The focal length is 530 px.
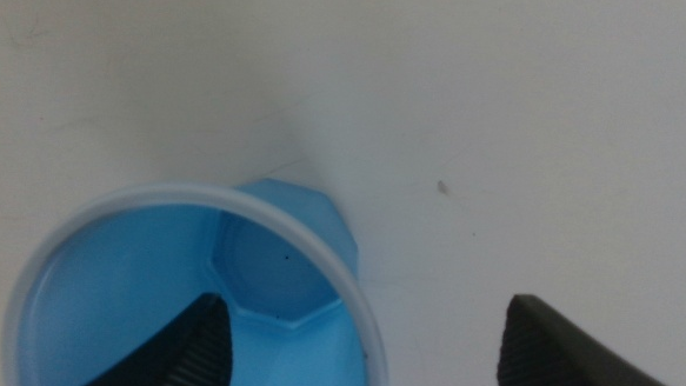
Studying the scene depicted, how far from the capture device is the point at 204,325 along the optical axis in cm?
9.9

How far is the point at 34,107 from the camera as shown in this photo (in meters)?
0.169

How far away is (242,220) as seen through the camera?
0.164 metres

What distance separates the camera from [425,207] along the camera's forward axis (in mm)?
161

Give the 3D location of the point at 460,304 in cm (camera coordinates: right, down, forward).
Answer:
(3.6, 3.4, 16.5)

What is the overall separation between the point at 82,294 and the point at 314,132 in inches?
3.01

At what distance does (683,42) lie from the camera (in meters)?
0.146

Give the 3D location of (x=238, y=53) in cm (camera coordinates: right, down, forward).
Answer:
(-3.1, -4.2, 15.9)

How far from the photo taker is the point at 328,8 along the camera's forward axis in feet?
0.506

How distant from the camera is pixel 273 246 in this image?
16.5cm

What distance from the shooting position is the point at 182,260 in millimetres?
149

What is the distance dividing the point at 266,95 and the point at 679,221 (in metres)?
0.125

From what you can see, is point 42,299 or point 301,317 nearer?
point 42,299

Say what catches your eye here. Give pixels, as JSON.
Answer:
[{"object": "cup", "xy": [191, 297]}]

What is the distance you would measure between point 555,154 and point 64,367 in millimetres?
139

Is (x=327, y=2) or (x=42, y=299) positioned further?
(x=327, y=2)

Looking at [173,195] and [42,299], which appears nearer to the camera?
[42,299]

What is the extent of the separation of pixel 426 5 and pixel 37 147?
0.130m
